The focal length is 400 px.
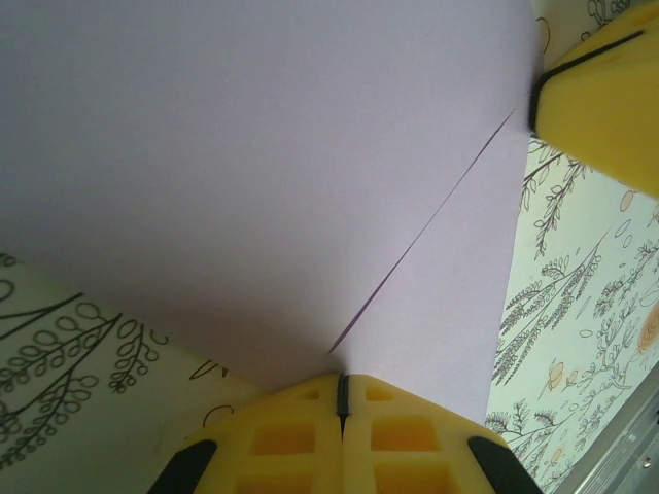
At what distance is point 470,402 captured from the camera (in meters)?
0.131

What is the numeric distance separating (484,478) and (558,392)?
0.150m

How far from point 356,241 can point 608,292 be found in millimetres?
144

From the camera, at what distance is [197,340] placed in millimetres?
69

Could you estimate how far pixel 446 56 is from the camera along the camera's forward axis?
0.260ft

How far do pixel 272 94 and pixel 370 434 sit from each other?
0.187ft

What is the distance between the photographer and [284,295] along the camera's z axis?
3.00 inches

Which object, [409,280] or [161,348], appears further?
[409,280]

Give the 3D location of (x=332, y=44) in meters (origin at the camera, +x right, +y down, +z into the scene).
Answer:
(0.000, -0.033, 0.065)

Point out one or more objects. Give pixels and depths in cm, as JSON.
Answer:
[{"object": "paper plane", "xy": [257, 175], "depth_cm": 6.5}]

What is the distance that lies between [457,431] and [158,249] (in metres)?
0.055

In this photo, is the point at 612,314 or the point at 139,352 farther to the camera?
the point at 612,314

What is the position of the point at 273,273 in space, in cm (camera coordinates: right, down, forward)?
(-1.1, 0.5, 7.3)

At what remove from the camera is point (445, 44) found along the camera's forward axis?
7.8 cm

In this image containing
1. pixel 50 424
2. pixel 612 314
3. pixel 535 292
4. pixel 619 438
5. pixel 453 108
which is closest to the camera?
pixel 50 424

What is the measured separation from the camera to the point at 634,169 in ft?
0.274

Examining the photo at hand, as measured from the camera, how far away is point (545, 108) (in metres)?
0.095

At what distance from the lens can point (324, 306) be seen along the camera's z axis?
0.083m
